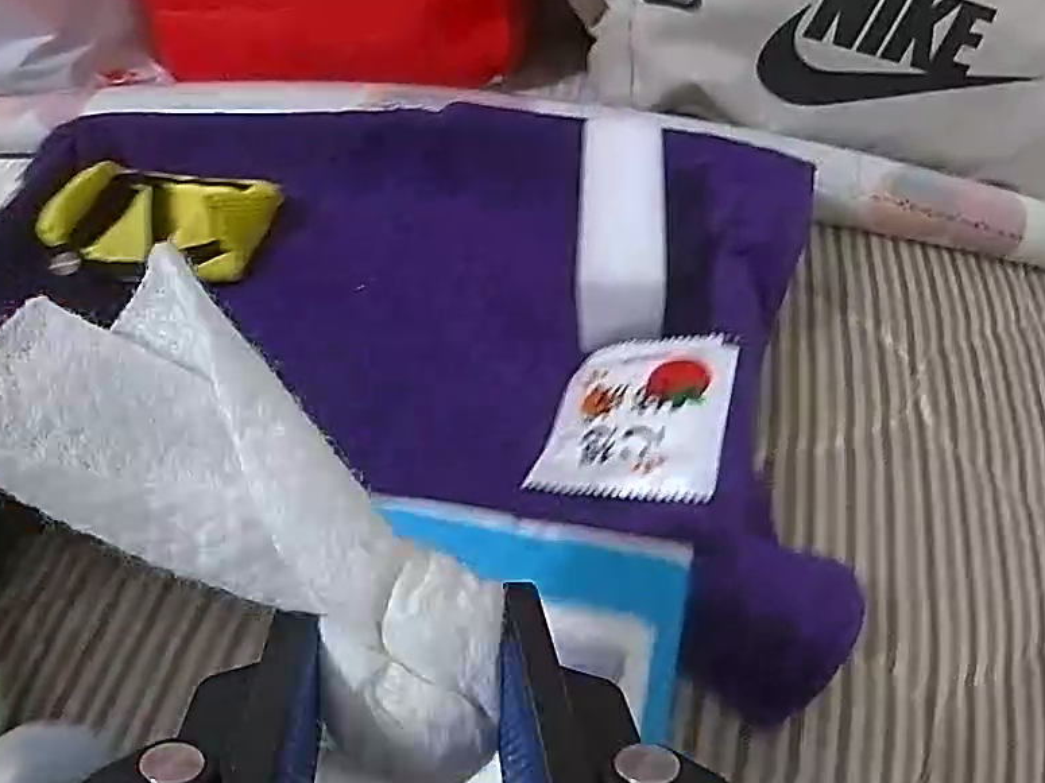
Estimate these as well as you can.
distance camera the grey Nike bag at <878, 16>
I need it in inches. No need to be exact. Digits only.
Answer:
12
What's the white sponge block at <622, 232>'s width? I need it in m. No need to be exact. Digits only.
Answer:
0.03
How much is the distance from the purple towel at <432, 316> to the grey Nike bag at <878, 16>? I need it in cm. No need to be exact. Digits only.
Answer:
25
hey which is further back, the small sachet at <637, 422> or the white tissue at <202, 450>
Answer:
small sachet
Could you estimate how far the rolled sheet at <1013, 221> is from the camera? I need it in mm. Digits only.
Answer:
311
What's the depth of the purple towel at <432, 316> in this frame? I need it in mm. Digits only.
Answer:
333
